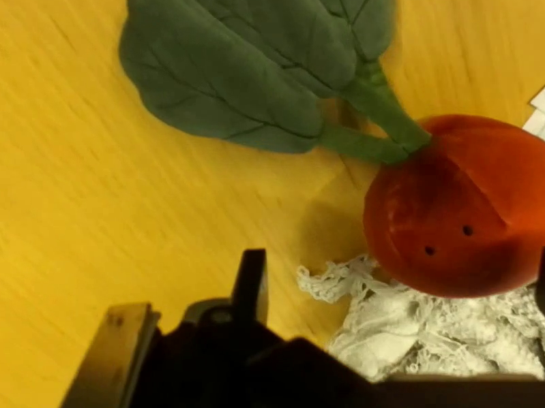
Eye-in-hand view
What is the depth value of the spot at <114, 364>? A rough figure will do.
10 centimeters
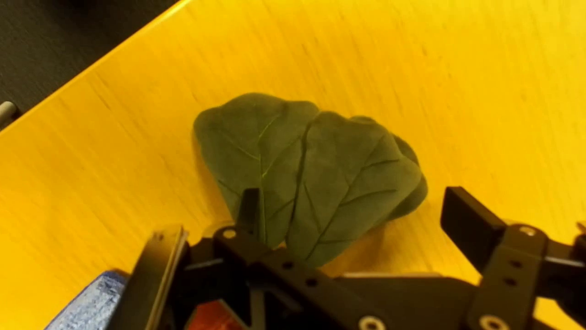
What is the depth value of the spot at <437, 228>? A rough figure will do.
21 centimeters
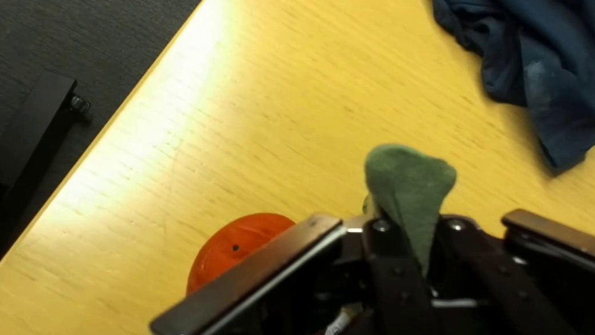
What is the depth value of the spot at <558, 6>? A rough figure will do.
30 centimeters
